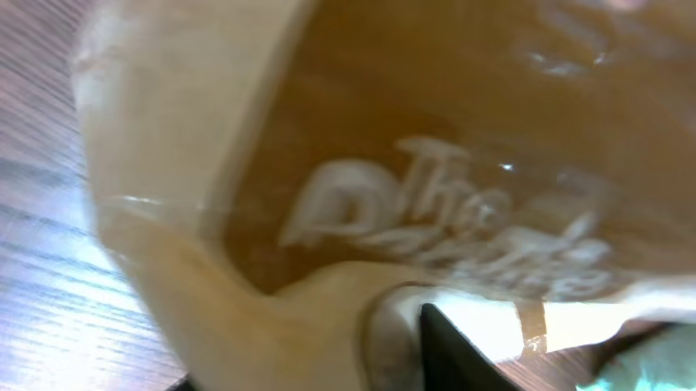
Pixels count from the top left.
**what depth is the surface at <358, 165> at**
Looks like 12.4 centimetres.

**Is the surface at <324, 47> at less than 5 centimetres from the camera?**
no

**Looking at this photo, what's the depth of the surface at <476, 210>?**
The surface at <476, 210> sits about 14.2 centimetres away.

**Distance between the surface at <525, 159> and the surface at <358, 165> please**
approx 6.7 centimetres

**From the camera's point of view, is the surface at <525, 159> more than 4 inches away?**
yes

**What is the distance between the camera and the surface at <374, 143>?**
Around 12.2 centimetres.

